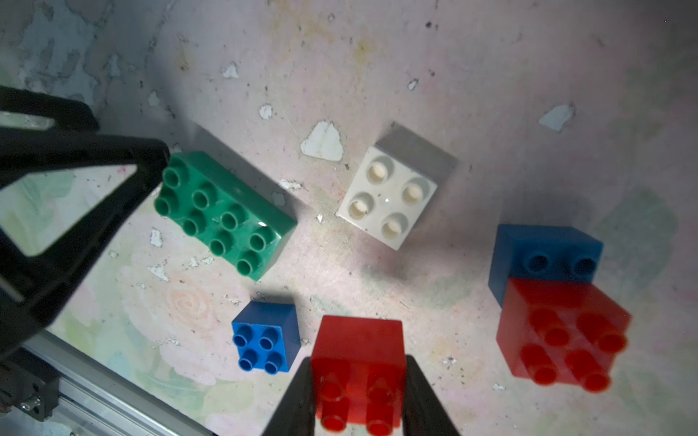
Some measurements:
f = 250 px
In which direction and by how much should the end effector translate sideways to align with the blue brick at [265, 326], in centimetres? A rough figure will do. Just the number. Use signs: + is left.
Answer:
5
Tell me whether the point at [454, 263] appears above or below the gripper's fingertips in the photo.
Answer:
above
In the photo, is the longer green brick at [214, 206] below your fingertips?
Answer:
no
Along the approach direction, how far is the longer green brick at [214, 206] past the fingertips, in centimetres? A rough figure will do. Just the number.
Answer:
5
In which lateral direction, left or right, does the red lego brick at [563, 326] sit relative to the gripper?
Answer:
right
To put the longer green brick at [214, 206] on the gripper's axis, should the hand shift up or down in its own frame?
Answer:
up
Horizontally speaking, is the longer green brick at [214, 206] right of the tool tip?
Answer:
no
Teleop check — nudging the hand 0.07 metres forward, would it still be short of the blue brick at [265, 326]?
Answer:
no
